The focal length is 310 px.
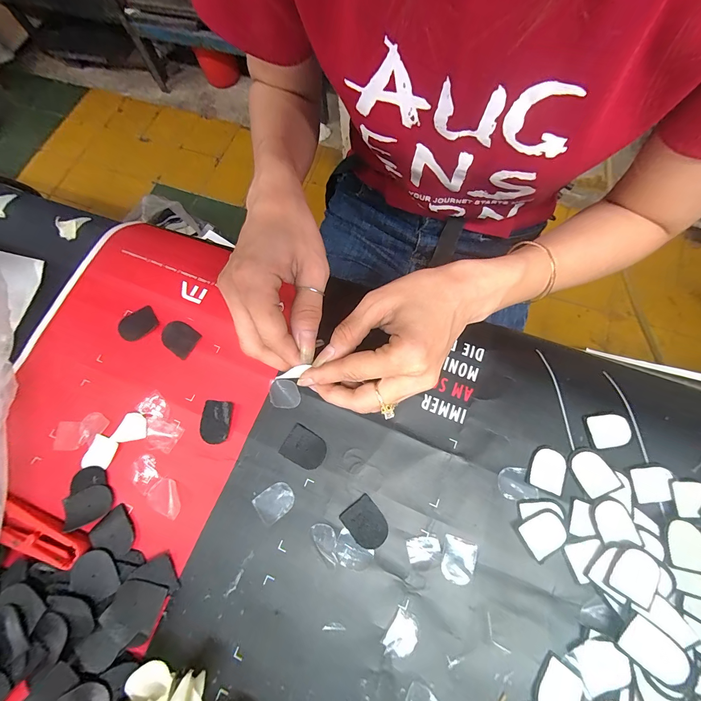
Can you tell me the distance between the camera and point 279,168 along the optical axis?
225 mm

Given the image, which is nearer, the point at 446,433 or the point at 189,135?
the point at 446,433

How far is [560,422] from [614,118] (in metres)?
0.213

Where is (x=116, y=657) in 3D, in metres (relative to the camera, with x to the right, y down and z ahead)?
(-0.159, 0.209, 0.214)

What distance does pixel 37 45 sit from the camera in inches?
57.63

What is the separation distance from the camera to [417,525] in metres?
0.239

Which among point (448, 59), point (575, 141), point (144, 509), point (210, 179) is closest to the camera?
point (448, 59)

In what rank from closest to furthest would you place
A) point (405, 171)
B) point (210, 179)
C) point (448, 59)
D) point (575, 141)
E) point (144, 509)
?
1. point (448, 59)
2. point (575, 141)
3. point (144, 509)
4. point (405, 171)
5. point (210, 179)

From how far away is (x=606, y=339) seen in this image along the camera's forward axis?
1004 mm

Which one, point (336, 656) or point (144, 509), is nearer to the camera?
point (336, 656)

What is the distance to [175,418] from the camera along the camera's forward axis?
10.47 inches

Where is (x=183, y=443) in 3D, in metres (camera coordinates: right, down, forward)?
(-0.139, 0.077, 0.261)

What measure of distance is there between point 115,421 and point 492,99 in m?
0.371

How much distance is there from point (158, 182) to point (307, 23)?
139.0 centimetres

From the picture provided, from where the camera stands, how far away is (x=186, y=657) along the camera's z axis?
8.61 inches

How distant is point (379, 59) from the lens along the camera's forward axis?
20.9cm

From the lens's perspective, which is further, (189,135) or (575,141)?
(189,135)

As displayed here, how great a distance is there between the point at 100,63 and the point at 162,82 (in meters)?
0.377

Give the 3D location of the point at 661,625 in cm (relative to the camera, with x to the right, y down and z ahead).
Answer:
(20.1, 17.8, 20.3)

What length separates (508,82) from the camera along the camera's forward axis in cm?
19.4

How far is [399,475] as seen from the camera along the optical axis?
247 millimetres

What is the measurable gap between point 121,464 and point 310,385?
0.583 ft

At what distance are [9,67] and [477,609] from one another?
255.0cm
